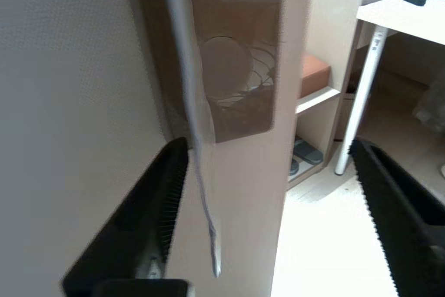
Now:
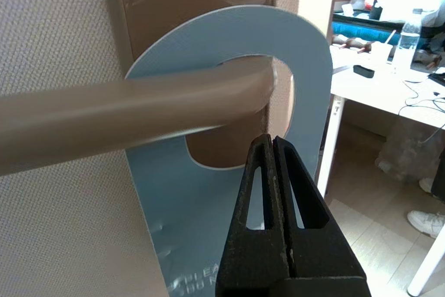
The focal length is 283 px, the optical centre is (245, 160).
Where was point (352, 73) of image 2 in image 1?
[400, 0]
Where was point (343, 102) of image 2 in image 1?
[385, 34]
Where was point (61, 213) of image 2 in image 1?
[45, 47]
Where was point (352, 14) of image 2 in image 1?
out of view
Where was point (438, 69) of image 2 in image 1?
out of view
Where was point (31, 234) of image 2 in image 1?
[13, 69]
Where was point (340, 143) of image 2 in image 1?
[376, 90]
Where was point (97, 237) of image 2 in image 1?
[91, 91]
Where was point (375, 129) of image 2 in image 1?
[417, 77]
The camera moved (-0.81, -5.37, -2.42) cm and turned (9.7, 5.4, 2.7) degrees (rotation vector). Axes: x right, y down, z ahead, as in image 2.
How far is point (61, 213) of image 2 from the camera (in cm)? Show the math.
Same point in image 1: (45, 47)
Lens distortion: small
With the camera's turn undone = (45, 47) rotated by (-9.7, -5.4, -2.7) degrees = (10, 104)
Disparity in y = 104 − 213 = -109 px
Pixels from centre = 104 − 160 = -56 px
Depth = (focal length × move down − pixels from centre × move ahead) ÷ disparity = (283 × (-5.37) − (-56) × (-2.42)) ÷ (-109) = (-1519.71 − 135.52) ÷ (-109) = -1655.23 ÷ (-109) = 15.2 cm
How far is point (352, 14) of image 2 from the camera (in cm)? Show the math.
Same point in image 1: out of view, so can't triangulate
Depth ≈ 136.3 cm
